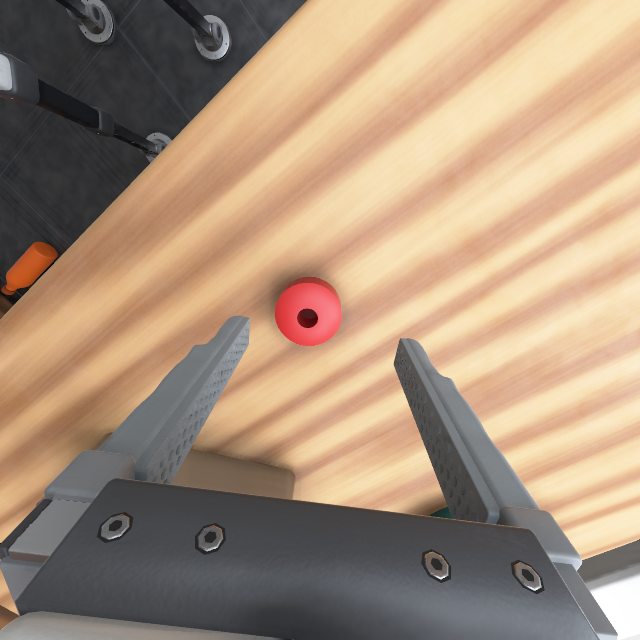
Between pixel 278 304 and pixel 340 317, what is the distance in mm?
48

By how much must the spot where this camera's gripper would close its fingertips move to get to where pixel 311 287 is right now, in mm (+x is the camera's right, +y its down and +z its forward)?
(-8, -36, 59)

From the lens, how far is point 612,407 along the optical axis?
11.03 inches

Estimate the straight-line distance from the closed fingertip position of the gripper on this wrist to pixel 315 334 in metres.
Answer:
0.068

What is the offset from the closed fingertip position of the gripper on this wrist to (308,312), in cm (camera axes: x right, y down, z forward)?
(-1.1, -1.8, 8.3)

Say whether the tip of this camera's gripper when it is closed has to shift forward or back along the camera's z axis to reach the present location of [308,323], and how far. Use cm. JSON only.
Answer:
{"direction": "forward", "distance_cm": 7.5}

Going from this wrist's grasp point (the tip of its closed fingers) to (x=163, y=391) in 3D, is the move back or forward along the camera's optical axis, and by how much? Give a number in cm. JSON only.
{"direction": "back", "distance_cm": 7.1}

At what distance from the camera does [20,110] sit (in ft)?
2.983

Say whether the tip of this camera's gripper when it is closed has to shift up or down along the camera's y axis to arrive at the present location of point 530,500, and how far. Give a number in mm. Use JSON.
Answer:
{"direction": "down", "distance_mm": 34}

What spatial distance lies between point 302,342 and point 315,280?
50mm

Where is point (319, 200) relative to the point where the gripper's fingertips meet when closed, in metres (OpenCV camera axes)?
(-0.002, -0.099, 0.057)

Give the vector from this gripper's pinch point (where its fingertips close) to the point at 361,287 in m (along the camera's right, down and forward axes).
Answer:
(0.032, -0.038, 0.080)

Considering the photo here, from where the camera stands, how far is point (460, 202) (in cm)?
22.2

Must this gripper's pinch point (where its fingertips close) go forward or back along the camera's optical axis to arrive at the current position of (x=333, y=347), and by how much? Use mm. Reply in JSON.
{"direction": "forward", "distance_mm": 100}

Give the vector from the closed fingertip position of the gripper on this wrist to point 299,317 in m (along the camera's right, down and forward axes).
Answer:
(-0.018, -0.014, 0.075)

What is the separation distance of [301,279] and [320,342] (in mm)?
52

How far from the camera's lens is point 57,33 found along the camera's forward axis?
84.0cm

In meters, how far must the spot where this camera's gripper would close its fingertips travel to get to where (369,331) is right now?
0.102

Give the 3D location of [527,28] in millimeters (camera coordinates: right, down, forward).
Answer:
(126, -177, 186)

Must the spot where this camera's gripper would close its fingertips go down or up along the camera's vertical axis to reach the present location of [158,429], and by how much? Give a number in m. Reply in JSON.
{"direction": "down", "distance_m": 0.018}
